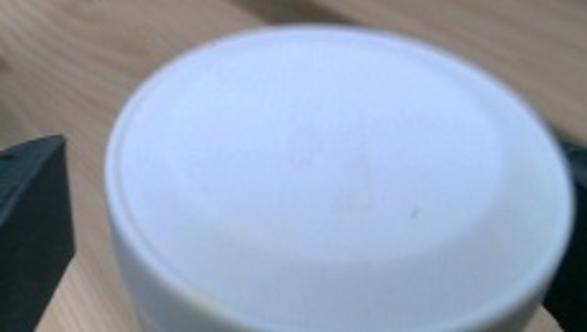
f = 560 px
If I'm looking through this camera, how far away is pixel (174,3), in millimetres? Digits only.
415
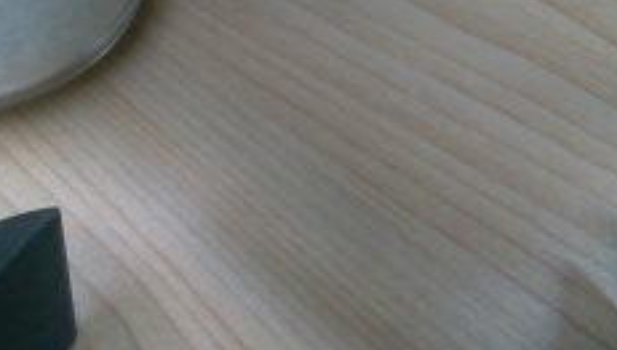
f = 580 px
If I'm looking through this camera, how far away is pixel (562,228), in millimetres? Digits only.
122
